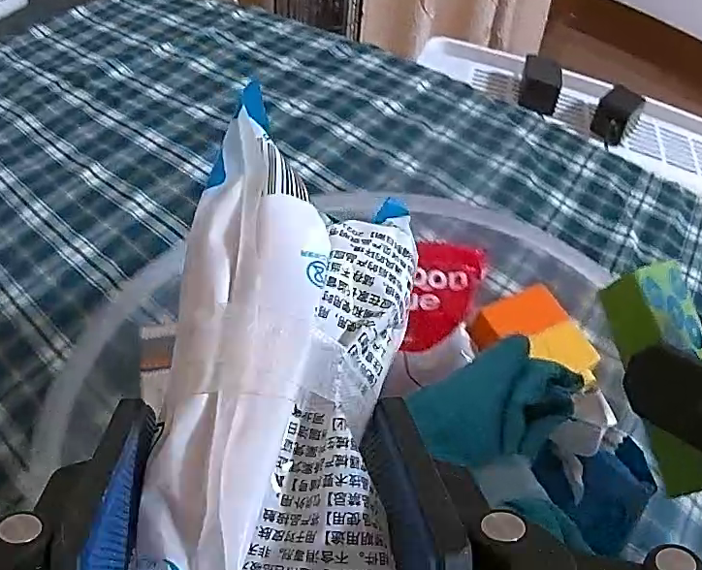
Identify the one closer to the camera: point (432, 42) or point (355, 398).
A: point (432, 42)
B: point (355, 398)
B: point (355, 398)
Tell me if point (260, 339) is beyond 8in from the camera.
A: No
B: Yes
A: No
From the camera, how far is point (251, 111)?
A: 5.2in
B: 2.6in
A: 5.2in
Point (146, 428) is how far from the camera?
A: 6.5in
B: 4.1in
B: 4.1in
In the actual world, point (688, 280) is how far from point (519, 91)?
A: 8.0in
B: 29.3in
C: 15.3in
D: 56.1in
C: 15.3in
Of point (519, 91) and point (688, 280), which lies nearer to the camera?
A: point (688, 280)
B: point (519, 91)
A: point (688, 280)
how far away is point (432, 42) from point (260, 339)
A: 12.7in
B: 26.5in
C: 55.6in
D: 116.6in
B: 26.5in
